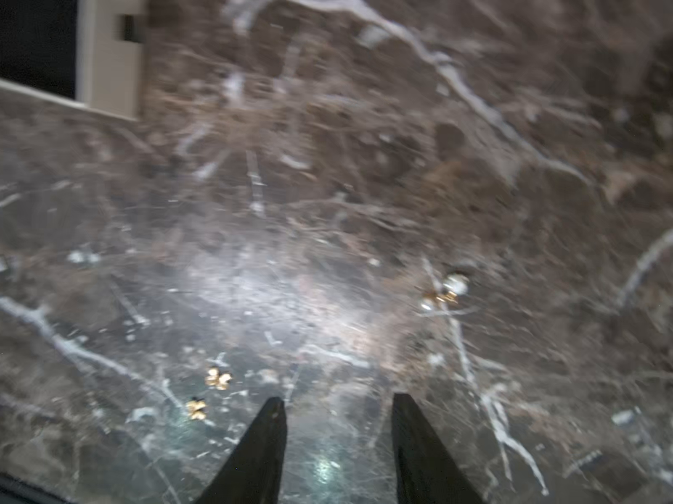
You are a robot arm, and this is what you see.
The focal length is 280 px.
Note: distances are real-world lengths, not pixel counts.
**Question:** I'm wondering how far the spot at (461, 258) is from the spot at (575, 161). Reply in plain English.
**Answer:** A string stretched from the spot at (575, 161) to the spot at (461, 258) would measure 6.9 centimeters.

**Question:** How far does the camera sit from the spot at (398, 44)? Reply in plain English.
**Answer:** The range from the camera to the spot at (398, 44) is 13.6 centimeters.

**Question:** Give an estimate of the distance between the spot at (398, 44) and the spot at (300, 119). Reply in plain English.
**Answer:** The distance of the spot at (398, 44) from the spot at (300, 119) is about 5.8 centimeters.

